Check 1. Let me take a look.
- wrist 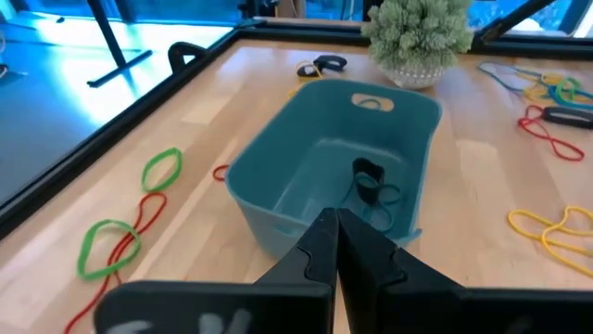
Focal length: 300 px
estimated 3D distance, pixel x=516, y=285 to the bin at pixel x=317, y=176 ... 19.9cm
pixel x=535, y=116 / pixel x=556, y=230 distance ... 21.3cm
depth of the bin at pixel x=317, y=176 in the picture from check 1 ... 33.1cm
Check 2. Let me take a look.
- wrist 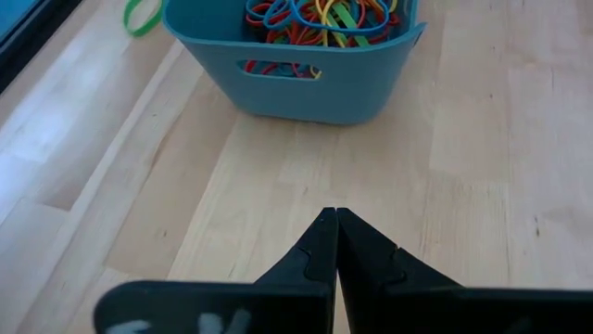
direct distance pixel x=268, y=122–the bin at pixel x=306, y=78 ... 6.4cm
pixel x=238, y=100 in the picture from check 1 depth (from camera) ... 47.4cm
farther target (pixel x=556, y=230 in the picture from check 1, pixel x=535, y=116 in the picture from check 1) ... pixel x=535, y=116 in the picture from check 1
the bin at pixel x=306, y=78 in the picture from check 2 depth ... 16.7cm
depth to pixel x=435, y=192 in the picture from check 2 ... 18.3cm
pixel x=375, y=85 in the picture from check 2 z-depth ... 16.7cm
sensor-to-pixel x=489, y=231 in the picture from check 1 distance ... 27.8cm
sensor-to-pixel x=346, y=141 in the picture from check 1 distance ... 36.8cm
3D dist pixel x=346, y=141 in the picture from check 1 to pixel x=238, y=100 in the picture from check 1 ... 20.1cm
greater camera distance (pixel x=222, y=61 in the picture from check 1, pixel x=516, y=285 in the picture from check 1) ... pixel x=222, y=61 in the picture from check 1
